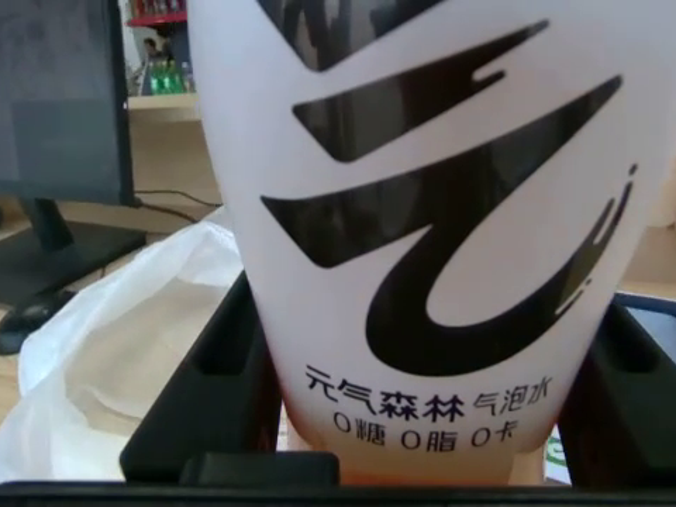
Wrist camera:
What depth would a depth sensor at the camera report for the bottle at pixel (449, 210)? [cm] 5.2
Estimate the camera's range to the spot at pixel (237, 342). [cm] 8.9
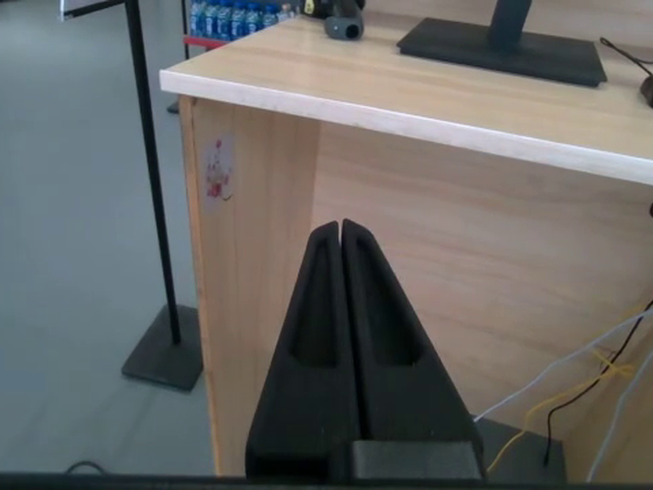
What depth would a depth sensor at the camera report for the spot at pixel (542, 213)? [cm] 84.8
Estimate the camera's range to the spot at pixel (90, 263). [cm] 148.1
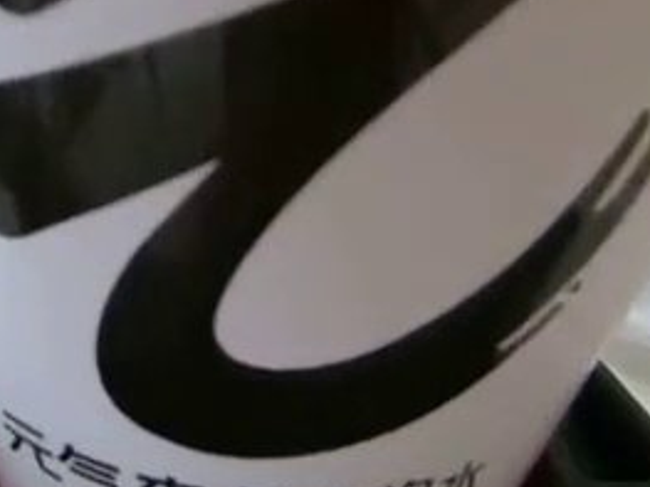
What depth would a depth sensor at the camera report for the spot at pixel (478, 428)? [cm] 6.8
Estimate the camera's range to the spot at pixel (273, 451). [cm] 6.3
